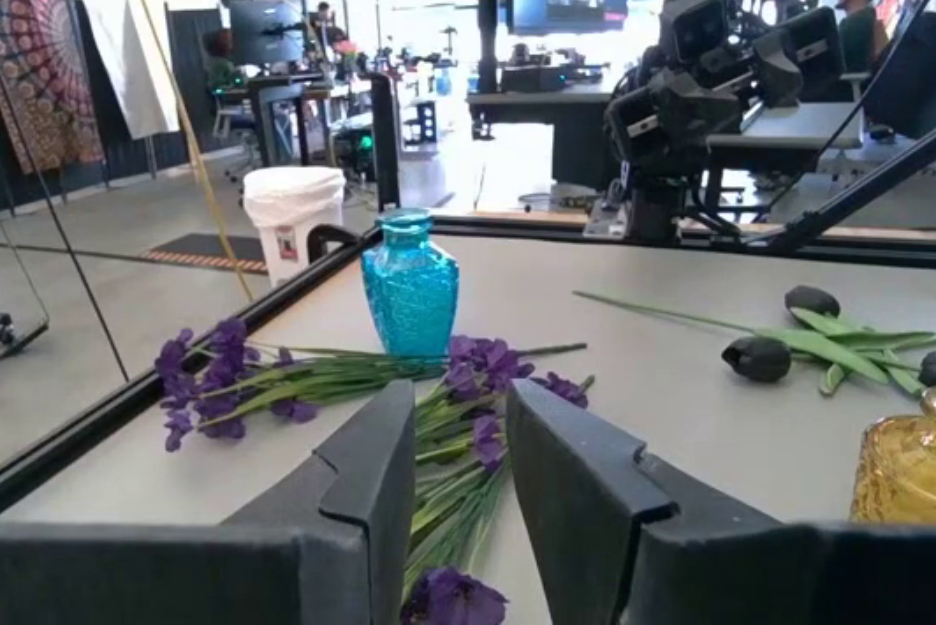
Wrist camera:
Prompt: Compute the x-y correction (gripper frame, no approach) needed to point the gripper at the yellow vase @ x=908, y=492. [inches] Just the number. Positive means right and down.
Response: [7.8, 3.7]

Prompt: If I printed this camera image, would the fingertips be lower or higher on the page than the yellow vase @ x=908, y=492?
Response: higher

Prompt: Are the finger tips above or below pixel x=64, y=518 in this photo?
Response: above

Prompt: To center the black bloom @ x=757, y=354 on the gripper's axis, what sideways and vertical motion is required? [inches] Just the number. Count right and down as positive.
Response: [9.9, 4.7]

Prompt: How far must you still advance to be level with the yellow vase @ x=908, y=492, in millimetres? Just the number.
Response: 100

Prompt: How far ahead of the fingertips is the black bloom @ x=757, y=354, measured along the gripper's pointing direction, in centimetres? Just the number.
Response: 29.5

